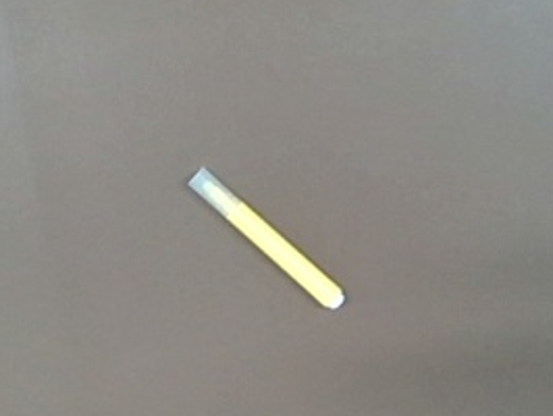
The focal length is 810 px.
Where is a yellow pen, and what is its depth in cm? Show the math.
Pixel: (265, 240)
Opposite edges: (194, 175), (340, 305)
Size in pixels = √((340 - 194)² + (305 - 175)²) = 195 px
True size ≈ 13.3 cm
Depth = focal length × true size / size in pixels = 810 × 13.3 / 195 = 55.2 cm
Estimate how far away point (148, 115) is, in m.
0.542
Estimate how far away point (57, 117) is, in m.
0.543
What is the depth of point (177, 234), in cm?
55.3
